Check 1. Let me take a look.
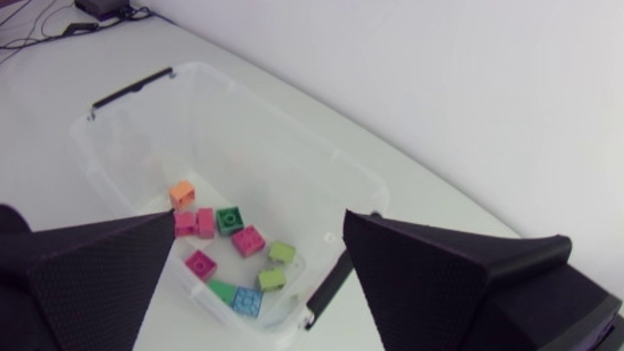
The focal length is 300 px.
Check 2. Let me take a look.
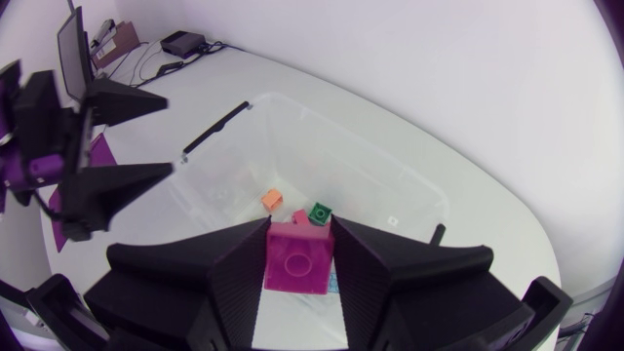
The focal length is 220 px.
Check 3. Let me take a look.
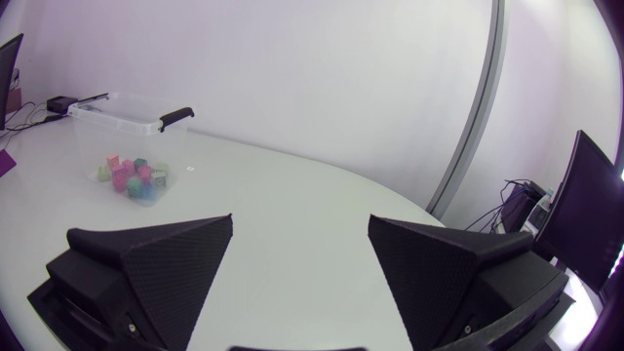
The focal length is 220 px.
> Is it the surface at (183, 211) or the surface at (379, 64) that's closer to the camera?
the surface at (183, 211)
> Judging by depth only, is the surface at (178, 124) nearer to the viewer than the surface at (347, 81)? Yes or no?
yes
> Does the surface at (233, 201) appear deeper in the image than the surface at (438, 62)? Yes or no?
no
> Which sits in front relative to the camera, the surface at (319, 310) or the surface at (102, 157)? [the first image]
the surface at (319, 310)
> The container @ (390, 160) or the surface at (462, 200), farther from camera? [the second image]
the surface at (462, 200)
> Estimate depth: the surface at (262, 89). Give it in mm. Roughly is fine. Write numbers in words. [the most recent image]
seven hundred twenty-six millimetres
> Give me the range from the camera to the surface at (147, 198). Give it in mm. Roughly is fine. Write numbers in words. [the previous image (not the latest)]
three hundred ninety-two millimetres
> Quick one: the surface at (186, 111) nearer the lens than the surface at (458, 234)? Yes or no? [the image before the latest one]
no
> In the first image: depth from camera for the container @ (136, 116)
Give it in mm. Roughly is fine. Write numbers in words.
two hundred ninety-six millimetres
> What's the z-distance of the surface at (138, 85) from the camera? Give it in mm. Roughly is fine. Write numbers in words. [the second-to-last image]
six hundred thirty-one millimetres
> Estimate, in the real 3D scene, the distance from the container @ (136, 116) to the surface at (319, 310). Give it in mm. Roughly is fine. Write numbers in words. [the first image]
two hundred seventy-six millimetres
